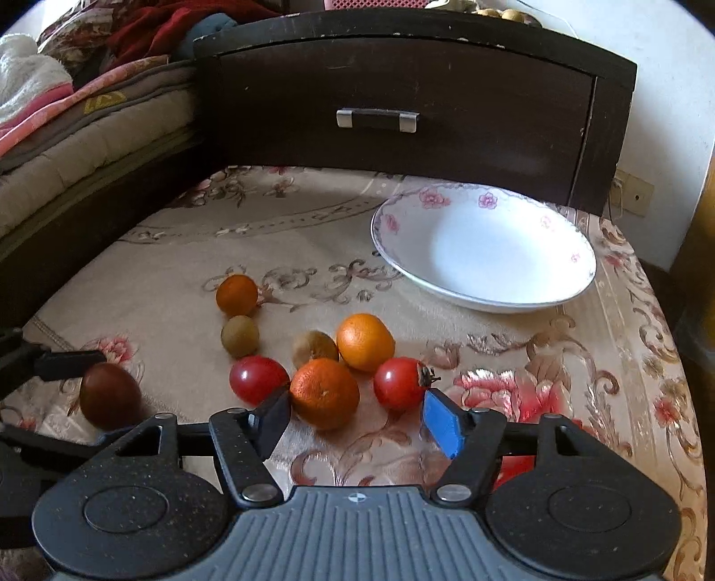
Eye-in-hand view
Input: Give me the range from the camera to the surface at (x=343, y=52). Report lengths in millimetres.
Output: 282 mm.
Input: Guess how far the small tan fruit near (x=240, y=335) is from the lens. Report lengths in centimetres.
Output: 19.3 cm.
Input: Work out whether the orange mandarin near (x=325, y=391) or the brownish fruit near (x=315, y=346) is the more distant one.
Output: The brownish fruit.
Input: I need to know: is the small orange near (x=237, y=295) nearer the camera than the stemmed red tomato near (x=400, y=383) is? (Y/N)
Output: N.
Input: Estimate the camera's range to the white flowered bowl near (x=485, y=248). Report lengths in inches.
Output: 10.7 in.
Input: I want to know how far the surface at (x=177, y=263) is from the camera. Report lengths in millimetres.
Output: 278 mm.
